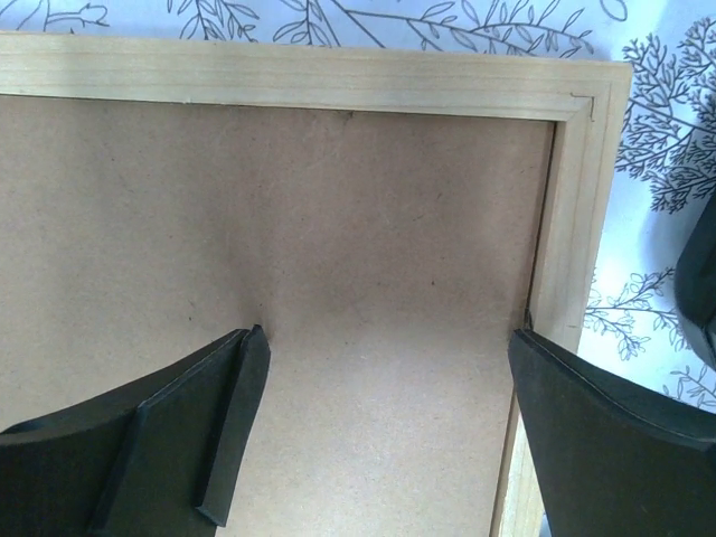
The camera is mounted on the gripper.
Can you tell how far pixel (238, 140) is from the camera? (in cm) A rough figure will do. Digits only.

14

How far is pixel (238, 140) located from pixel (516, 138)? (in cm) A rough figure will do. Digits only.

8

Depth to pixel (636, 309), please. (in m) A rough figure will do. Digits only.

0.15

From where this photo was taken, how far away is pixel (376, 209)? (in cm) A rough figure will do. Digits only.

14

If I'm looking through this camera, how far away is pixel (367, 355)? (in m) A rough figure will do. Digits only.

0.16

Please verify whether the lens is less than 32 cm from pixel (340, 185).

yep

